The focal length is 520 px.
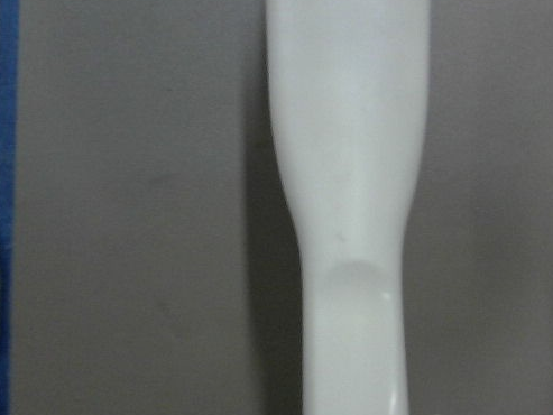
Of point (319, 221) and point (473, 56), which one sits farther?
point (473, 56)

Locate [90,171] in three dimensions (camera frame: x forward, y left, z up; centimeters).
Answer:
(24.1, 8.5, 1.7)

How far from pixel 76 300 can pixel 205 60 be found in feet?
0.41

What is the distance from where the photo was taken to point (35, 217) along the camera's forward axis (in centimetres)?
24.1

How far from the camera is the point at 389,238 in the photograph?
0.16 meters

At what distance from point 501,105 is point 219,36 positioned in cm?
13.4

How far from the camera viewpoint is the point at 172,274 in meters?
0.24

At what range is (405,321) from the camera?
238mm

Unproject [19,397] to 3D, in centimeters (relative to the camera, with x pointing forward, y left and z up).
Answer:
(24.2, 11.8, -8.7)

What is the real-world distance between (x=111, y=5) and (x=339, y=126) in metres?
0.14

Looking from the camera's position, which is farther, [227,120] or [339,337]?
[227,120]

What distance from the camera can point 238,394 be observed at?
0.24 m

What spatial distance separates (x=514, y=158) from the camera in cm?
23.7

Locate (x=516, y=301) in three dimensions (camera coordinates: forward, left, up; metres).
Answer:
(0.237, -0.112, -0.044)

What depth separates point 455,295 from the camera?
23.8 centimetres

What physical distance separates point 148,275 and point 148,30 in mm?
111

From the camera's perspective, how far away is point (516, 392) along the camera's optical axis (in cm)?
23.7

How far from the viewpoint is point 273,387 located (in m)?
0.24

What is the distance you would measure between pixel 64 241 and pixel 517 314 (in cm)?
21.2

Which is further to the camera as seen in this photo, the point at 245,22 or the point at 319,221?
the point at 245,22
